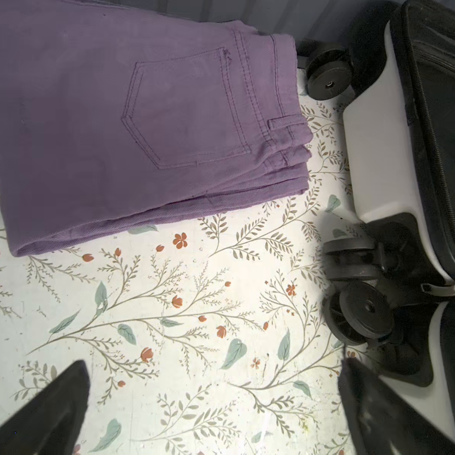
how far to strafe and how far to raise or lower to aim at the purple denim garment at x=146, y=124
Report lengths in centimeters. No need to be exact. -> left 7, then up 6
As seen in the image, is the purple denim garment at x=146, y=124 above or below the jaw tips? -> above
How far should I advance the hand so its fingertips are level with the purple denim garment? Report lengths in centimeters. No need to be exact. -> 23
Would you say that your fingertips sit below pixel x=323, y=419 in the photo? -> no
